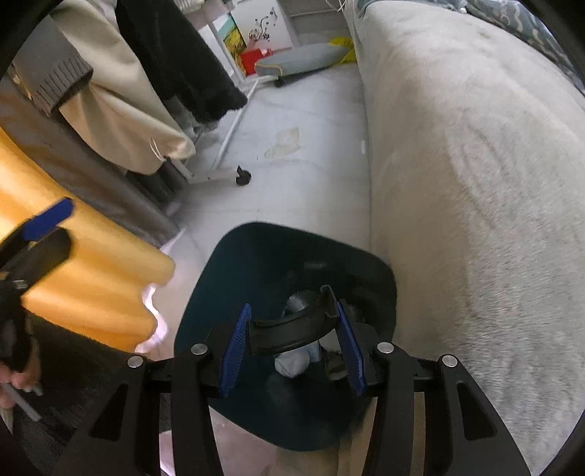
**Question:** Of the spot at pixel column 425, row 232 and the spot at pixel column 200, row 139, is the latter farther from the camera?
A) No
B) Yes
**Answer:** B

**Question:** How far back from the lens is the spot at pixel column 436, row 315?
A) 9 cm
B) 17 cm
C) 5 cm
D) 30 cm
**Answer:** A

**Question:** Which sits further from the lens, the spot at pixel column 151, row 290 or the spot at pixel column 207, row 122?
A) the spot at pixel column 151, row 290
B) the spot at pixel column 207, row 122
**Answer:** A

